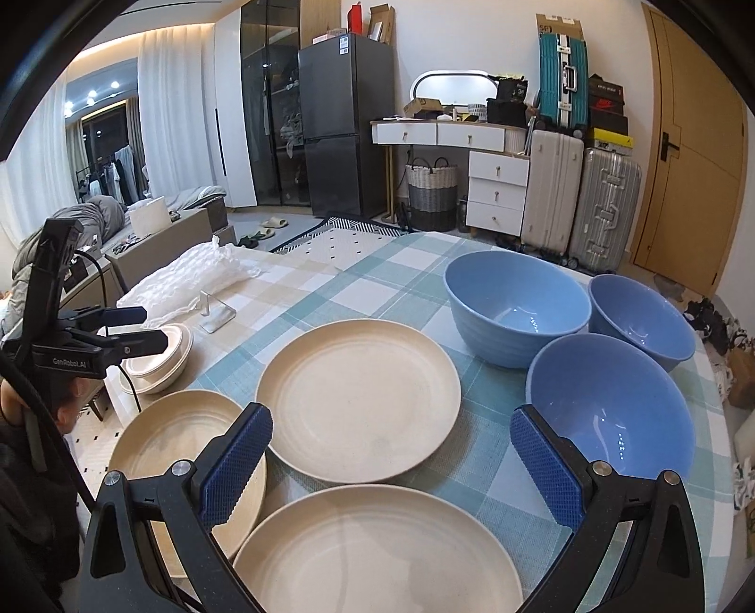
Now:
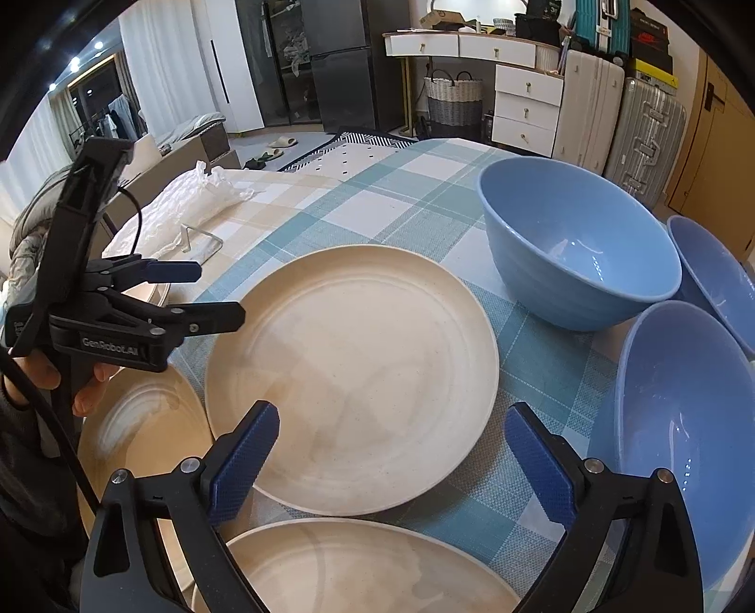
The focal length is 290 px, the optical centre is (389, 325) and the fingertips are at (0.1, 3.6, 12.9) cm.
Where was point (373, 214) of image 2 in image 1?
[370, 297]
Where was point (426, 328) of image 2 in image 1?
[411, 373]
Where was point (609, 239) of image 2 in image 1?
[543, 303]
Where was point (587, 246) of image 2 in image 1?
[525, 310]
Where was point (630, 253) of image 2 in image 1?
[556, 310]
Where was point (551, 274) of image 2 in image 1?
[496, 332]
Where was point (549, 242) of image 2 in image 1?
[497, 311]
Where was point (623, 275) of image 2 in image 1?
[551, 325]
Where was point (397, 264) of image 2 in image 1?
[388, 332]
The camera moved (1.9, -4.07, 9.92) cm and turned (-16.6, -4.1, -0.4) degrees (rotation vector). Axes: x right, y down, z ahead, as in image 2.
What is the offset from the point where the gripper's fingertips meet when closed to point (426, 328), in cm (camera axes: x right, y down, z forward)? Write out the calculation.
In image 1: (411, 373)
Lens distortion: small
Without the rotation = (411, 373) rotated by (16.6, 4.1, 0.4) degrees = (432, 289)
Disparity in y = 289 - 328 = -39 px
Pixels from centre = 289 - 325 = -36 px
Depth = (focal length * move down - pixels from centre * move ahead) / disparity = (290 * (-4.07) - (-36) * 9.92) / (-39) = (-1180.3 - (-357.12)) / (-39) = -823.18 / (-39) = 21.1 cm
Right of the camera = (x - centre x) * depth / focal length = (426 - 389) * 21.1 / 290 = 2.7 cm
Down from the camera = (y - centre y) * depth / focal length = (328 - 325) * 21.1 / 290 = 0.2 cm
Offset = (right, down, depth) - fingertips = (2.7, 0.2, 21.1) - (0.1, 3.6, 12.9) = (2.6, -3.4, 8.2) cm
Would the fingertips close on that exact spot? no
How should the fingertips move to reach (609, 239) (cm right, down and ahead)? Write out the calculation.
In image 1: (543, 303)
Lens distortion: too large to triangulate
Estimated depth ≈ 21.5 cm
Right of the camera ≈ 21.6 cm
Down from the camera ≈ -8.4 cm
Offset = (right, down, depth) - fingertips = (21.6, -8.4, 21.5) - (0.1, 3.6, 12.9) = (21.5, -12.0, 8.6) cm
Would the fingertips close on that exact spot? no
